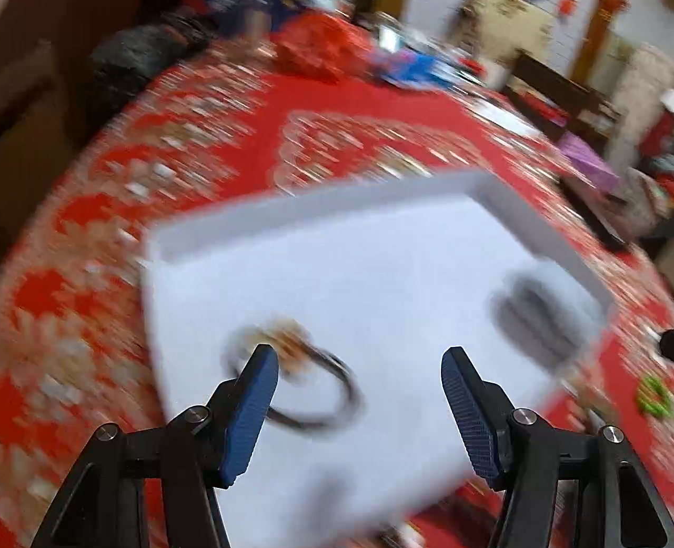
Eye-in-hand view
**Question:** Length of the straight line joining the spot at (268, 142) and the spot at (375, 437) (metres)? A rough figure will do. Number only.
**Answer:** 0.33

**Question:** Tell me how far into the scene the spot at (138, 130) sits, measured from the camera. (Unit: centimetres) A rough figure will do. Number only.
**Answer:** 36

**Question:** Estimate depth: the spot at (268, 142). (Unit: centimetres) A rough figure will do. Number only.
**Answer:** 36

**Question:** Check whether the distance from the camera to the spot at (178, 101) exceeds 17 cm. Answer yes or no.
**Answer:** Yes

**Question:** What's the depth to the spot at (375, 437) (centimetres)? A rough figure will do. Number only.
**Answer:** 16

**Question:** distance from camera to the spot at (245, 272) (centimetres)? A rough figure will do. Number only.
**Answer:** 23

